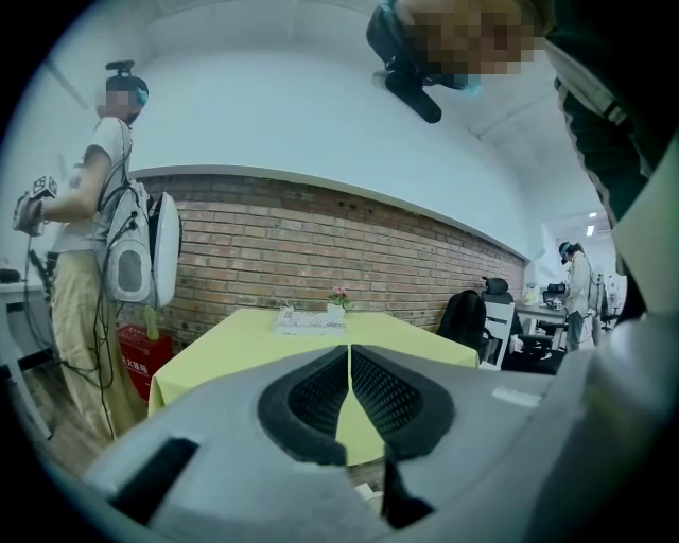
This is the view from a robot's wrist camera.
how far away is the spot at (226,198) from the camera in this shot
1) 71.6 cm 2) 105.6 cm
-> 1)
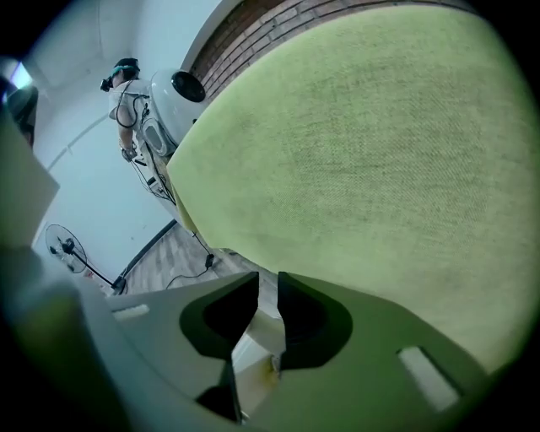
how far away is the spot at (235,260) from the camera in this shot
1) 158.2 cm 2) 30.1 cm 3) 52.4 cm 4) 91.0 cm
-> 4)
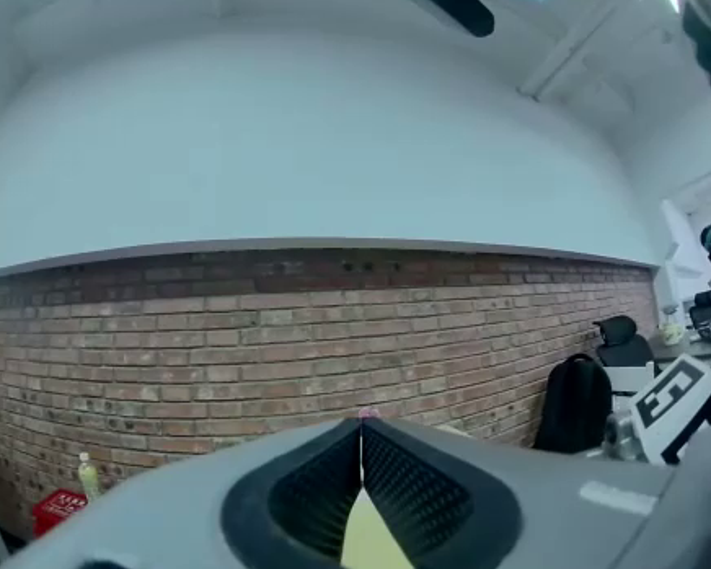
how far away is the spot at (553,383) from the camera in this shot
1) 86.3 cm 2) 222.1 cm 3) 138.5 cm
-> 1)
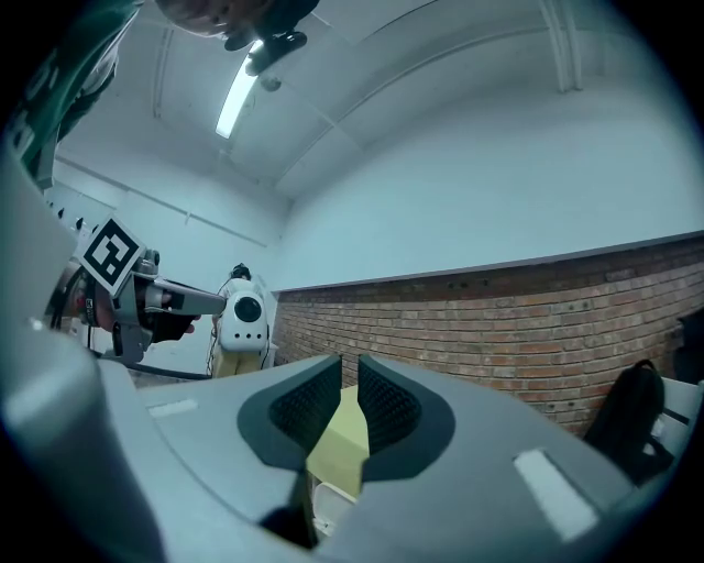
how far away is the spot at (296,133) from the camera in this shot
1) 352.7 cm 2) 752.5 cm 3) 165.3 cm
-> 3)
